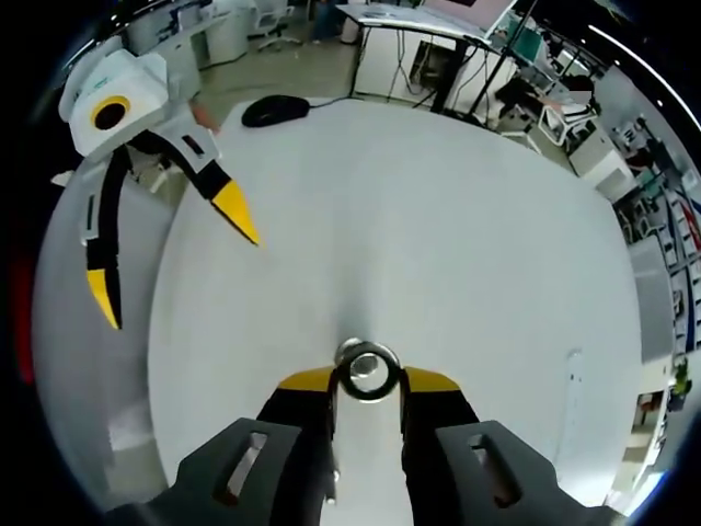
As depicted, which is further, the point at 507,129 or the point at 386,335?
the point at 507,129

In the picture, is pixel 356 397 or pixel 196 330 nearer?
pixel 356 397

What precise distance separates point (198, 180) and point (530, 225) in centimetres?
41.9

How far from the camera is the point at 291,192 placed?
254 mm

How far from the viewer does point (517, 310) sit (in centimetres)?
24.1

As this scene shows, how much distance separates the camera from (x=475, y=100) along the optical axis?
1296mm

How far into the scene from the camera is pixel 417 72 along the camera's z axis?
162.2 centimetres

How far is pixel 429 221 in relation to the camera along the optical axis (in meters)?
0.264

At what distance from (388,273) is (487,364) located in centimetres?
15.4

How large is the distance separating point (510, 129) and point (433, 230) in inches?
91.81

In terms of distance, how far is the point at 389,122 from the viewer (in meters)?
0.324

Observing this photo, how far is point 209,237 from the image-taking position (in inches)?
8.77

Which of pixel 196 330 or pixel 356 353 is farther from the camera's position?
pixel 196 330

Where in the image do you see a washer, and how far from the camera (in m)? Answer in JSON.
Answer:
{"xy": [367, 347], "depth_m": 0.119}

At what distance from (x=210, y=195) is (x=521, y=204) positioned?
1.352 ft

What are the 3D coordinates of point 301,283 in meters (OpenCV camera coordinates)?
(-0.057, 0.015, 0.221)

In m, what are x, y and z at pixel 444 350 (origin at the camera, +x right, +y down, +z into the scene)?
(0.085, 0.084, 0.215)

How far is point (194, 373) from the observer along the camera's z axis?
17.3 cm
